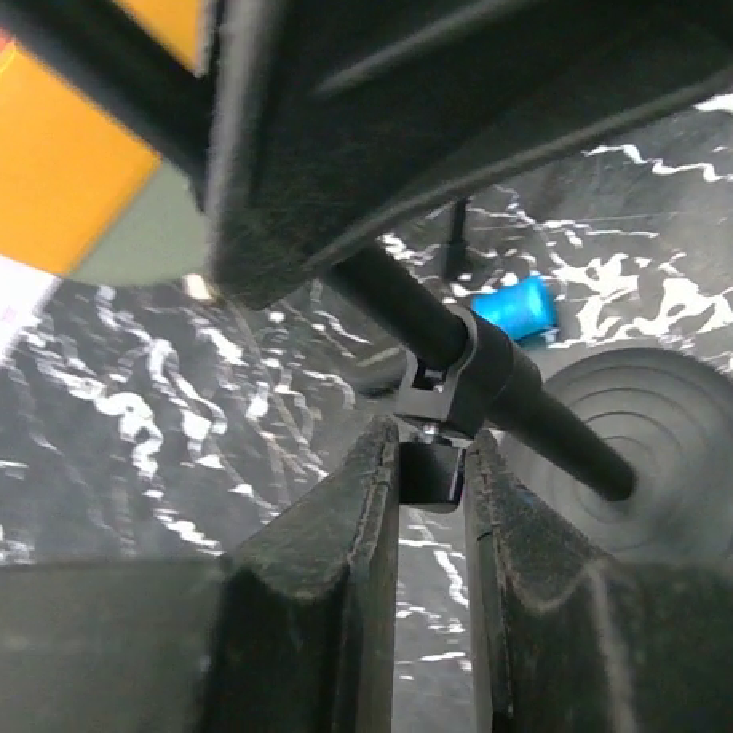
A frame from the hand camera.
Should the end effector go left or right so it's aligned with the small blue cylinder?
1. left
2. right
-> 2. right
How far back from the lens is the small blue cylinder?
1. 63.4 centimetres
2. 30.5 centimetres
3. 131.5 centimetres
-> 2. 30.5 centimetres
